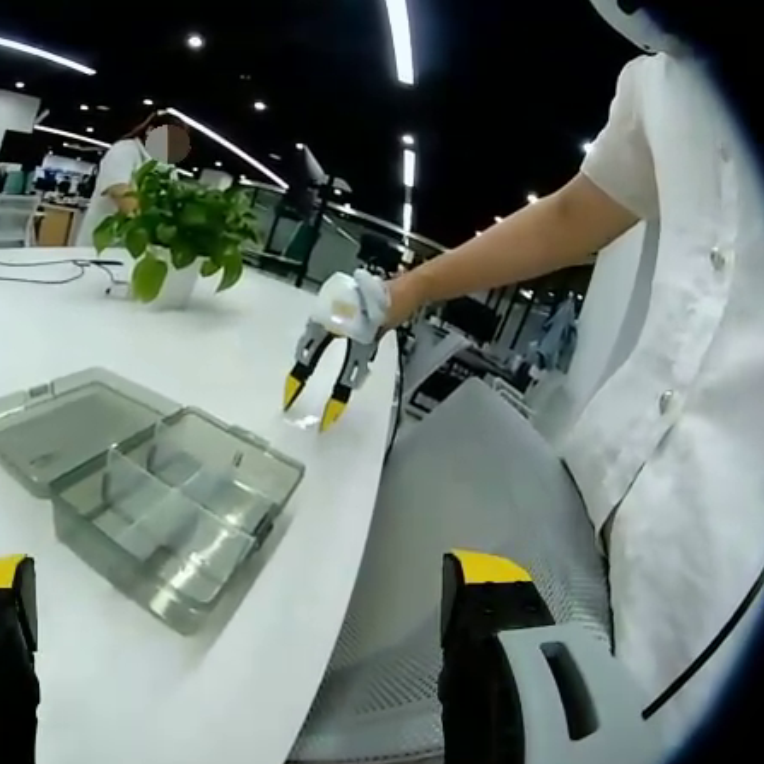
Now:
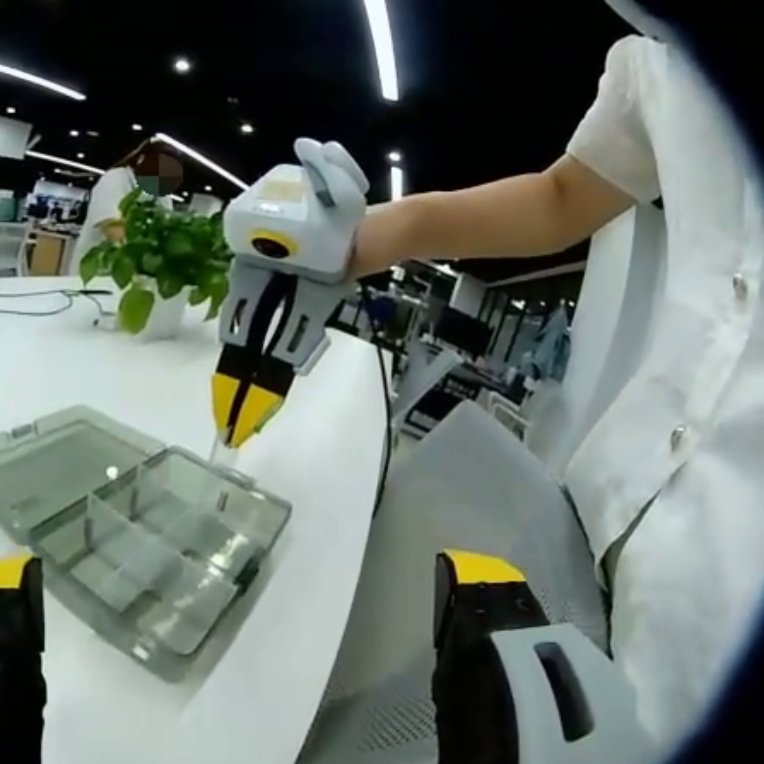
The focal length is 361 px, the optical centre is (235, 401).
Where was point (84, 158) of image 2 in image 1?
[93, 132]
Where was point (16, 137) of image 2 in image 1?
[24, 111]
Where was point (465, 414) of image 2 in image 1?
[469, 391]
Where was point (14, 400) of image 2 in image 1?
[29, 363]
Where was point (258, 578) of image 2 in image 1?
[273, 534]
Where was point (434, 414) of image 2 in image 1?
[437, 395]
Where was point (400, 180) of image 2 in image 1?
[413, 163]
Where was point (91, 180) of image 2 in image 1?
[99, 154]
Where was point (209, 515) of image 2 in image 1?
[224, 473]
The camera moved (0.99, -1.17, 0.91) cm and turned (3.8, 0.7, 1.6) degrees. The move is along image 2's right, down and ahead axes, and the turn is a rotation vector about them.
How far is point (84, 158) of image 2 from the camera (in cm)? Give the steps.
Same point in image 1: (93, 132)
Lens distortion: too large to triangulate
Estimated depth ≈ 418.6 cm
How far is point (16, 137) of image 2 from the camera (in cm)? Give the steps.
Same point in image 1: (24, 111)
Lens distortion: too large to triangulate
Estimated depth ≈ 340.9 cm
